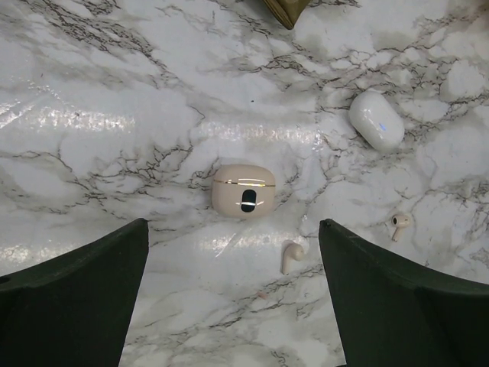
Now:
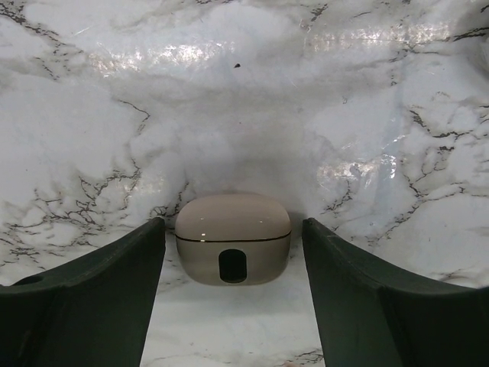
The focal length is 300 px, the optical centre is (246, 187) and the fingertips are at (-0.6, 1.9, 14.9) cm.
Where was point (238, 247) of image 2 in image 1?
[253, 188]
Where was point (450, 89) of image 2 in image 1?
[337, 129]
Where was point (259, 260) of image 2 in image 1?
[262, 197]
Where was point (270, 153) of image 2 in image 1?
[262, 147]
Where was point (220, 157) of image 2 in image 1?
[237, 146]
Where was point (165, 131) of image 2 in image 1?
[211, 127]
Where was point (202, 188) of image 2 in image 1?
[225, 162]
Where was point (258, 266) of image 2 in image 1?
[261, 201]
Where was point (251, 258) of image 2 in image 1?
[258, 196]
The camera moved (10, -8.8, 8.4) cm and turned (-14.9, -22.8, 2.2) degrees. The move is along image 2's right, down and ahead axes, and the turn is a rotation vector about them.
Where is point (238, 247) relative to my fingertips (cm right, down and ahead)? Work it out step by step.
Match in image 1: (253, 188)
Lens distortion: small
Without the rotation = (253, 188) rotated by (14.9, 22.8, -2.2) degrees = (382, 100)
Parallax in y = 100 - 247 = -147 px
Pixels from centre = 100 - 187 = -87 px
Depth = (focal length * move down - pixels from centre * move ahead) / parallax = (300 * (-8.8) - (-87) * 8.4) / (-147) = (-2640 - (-730.8)) / (-147) = -1909.2 / (-147) = 13.0 cm
Right of the camera = (x - centre x) * depth / focal length = (238 - 246) * 13.0 / 300 = -0.3 cm
Down from the camera = (y - centre y) * depth / focal length = (247 - 187) * 13.0 / 300 = 2.6 cm
Offset = (right, down, depth) - fingertips = (-0.3, 2.6, 13.0) - (-0.6, 1.9, 14.9) = (0.3, 0.7, -1.9) cm
Would closing now pinch that exact spot? yes
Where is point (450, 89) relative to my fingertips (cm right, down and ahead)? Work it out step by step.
Match in image 1: (337, 129)
Lens distortion: small
Without the rotation = (337, 129) rotated by (14.9, 22.8, -2.2) degrees = (511, 5)
Parallax in y = 5 - 89 = -84 px
Pixels from centre = 5 - 187 = -182 px
Depth = (focal length * move down - pixels from centre * move ahead) / parallax = (300 * (-8.8) - (-182) * 8.4) / (-84) = (-2640 - (-1528.8)) / (-84) = -1111.2 / (-84) = 13.2 cm
Right of the camera = (x - centre x) * depth / focal length = (450 - 246) * 13.2 / 300 = 9.0 cm
Down from the camera = (y - centre y) * depth / focal length = (89 - 187) * 13.2 / 300 = -4.3 cm
Offset = (right, down, depth) - fingertips = (9.0, -4.3, 13.2) - (-0.6, 1.9, 14.9) = (9.6, -6.2, -1.7) cm
Would closing now pinch that exact spot? no
